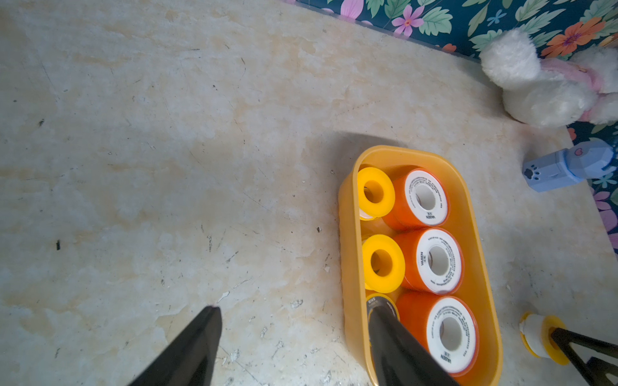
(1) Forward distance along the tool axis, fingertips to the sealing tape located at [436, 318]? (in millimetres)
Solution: Looks like 82 mm.
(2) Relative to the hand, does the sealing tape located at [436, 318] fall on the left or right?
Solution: Right, judging by the image.
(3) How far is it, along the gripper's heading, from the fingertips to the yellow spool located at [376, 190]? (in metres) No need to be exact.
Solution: Approximately 0.18 m.
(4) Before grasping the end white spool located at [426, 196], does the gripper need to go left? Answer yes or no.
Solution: No.
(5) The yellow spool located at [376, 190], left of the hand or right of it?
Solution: Easy: right.
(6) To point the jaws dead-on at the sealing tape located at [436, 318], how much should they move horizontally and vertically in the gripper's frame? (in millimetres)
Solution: You'd move 141 mm right and 121 mm down.
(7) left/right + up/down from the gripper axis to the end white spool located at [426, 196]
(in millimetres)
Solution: Shift 163 mm right and 42 mm down.
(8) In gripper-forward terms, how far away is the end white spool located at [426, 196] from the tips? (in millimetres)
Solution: Approximately 186 mm.
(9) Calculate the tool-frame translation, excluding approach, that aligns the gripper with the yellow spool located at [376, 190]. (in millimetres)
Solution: It's 95 mm right and 31 mm down.
